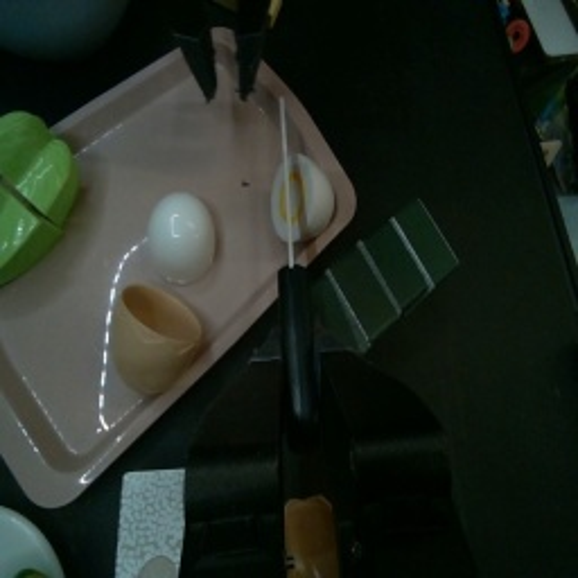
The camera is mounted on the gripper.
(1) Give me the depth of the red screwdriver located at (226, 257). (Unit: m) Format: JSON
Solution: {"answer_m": null}
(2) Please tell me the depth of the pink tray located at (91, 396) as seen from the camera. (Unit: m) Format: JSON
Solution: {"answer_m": 0.194}
